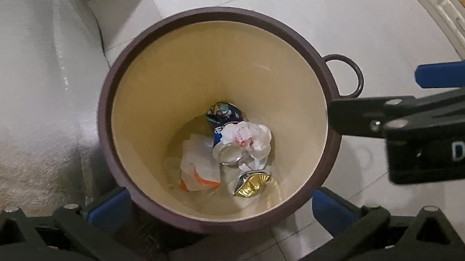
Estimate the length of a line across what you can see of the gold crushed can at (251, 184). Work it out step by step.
Real span ~ 4.6 cm
Edges: (249, 197), (254, 171)
Span in pixels = sqrt((254 - 249)**2 + (197 - 171)**2) = 26 px
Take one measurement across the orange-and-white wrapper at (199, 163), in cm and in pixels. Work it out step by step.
Real span ~ 10.2 cm
Edges: (198, 133), (201, 190)
Span in pixels = sqrt((201 - 198)**2 + (190 - 133)**2) = 57 px
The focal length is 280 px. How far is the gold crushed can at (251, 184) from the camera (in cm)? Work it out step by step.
Depth = focal length * real span / span in pixels = 280 * 4.6 / 26 = 49.5 cm
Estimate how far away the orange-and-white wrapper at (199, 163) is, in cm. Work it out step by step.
Depth = focal length * real span / span in pixels = 280 * 10.2 / 57 = 50.1 cm
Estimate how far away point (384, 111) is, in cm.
11.1
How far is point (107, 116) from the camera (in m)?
0.260
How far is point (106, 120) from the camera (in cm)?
25.5
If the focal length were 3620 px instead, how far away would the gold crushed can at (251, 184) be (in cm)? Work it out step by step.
Depth = focal length * real span / span in pixels = 3620 * 4.6 / 26 = 640.5 cm
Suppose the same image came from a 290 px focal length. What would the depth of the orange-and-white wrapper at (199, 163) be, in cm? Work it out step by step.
Depth = focal length * real span / span in pixels = 290 * 10.2 / 57 = 51.9 cm
